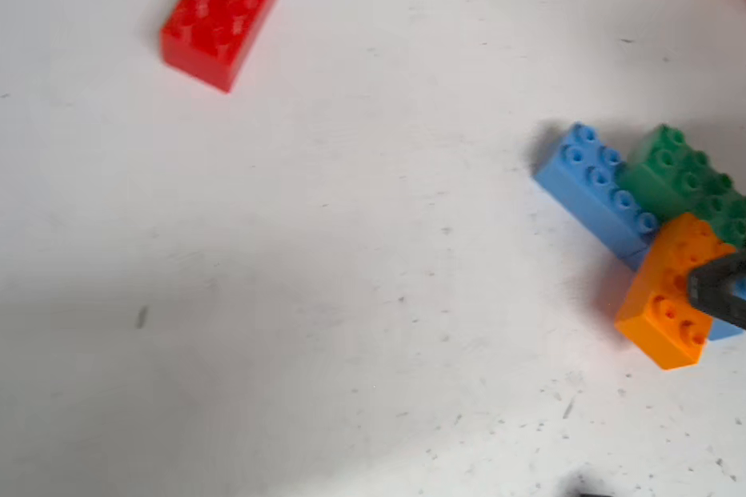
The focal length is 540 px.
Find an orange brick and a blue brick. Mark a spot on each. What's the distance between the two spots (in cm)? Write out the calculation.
Orange brick: at (658, 319), depth: about 23.3 cm
Blue brick: at (578, 176), depth: about 26.8 cm
Offset in the image plane: about 6.7 cm
Depth offset = 26.8 - 23.3 = 3.5 cm
Distance = sqrt(offset in the image plane^2 + depth offset^2) = sqrt(6.7^2 + 3.5^2) = 7.6 cm
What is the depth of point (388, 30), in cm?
28.4
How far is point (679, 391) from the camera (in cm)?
27.2
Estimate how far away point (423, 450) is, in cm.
22.3
